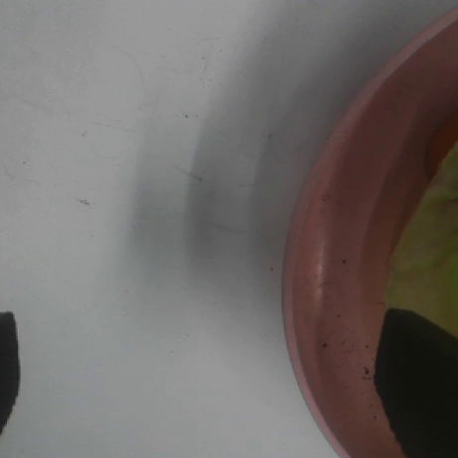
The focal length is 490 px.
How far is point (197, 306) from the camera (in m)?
0.202
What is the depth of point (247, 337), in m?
0.204
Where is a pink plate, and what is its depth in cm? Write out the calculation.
Location: (367, 182)
Opposite edges: (328, 439), (437, 21)
Apparent size = sqrt((437 - 328)^2 + (439 - 21)^2) = 432 px
Actual size: about 15.2 cm
Depth = focal length * actual size / apparent size = 490 * 15.2 / 432 = 17.2 cm
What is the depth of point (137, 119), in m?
0.186
